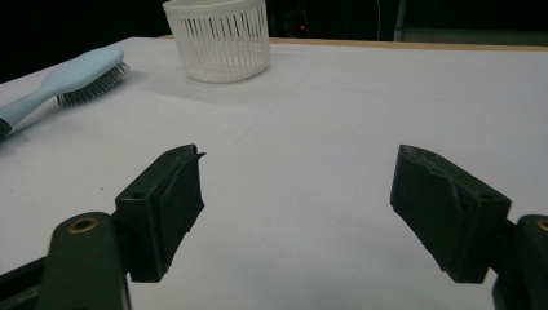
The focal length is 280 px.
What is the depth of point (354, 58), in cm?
38.7
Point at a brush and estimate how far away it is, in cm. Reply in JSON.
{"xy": [89, 74], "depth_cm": 36.0}
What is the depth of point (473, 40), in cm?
140.1
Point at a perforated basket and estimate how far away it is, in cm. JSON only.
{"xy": [220, 27], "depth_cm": 31.8}
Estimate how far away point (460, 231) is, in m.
0.068
